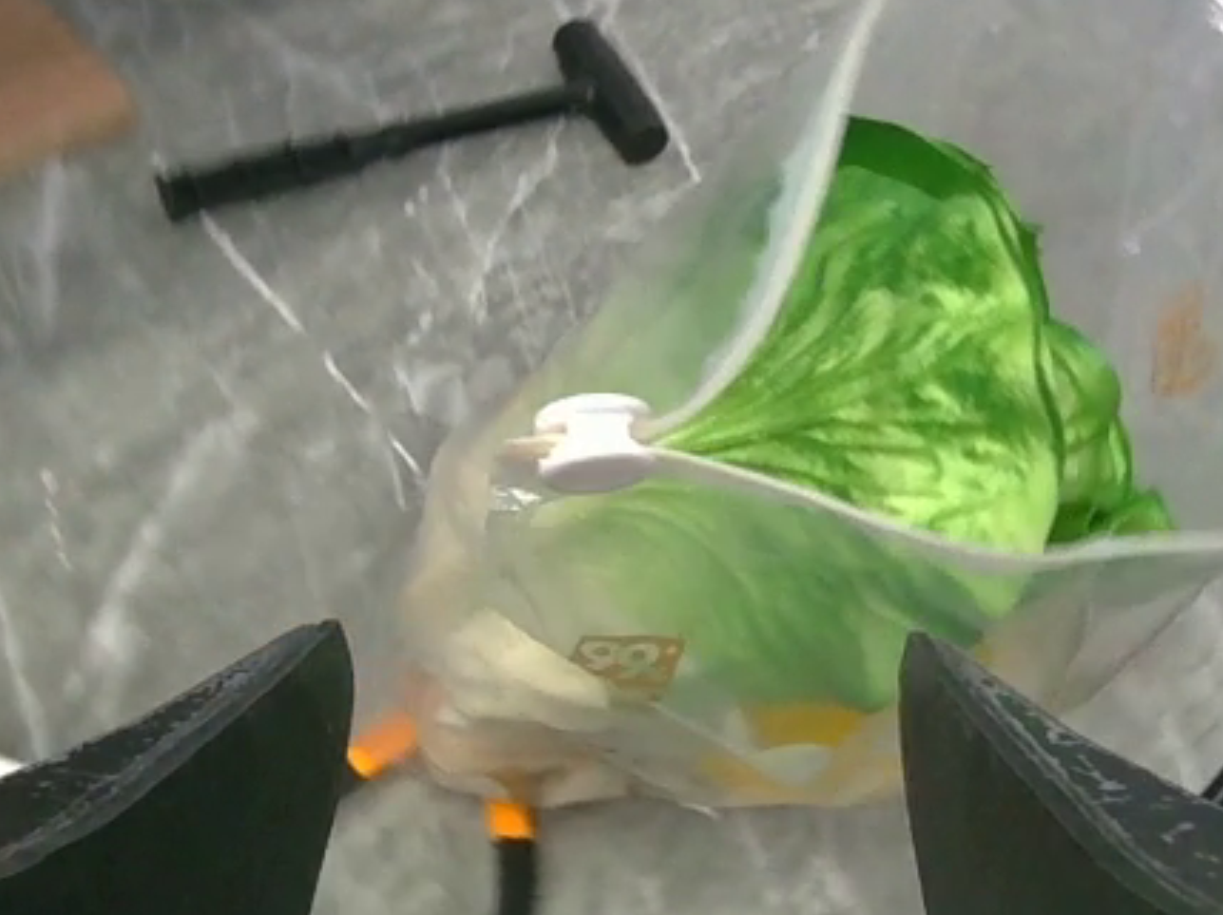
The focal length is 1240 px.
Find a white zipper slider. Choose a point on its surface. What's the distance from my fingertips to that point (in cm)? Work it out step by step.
Where the fingertips would meet: at (625, 660), depth: about 14.9 cm
White zipper slider: at (600, 457), depth: about 19.9 cm
Forward = object depth - fingertip depth = 19.9 - 14.9 = 5.0 cm
Right of the fingertips: about -0.6 cm
Down from the fingertips: about -2.7 cm
Distance = sqrt(forward^2 + right^2 + down^2) = sqrt(5.0^2 + (-0.6)^2 + (-2.7)^2) = 5.7 cm
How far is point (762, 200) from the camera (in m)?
0.22
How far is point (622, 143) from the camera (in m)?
0.52
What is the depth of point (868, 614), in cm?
23.2
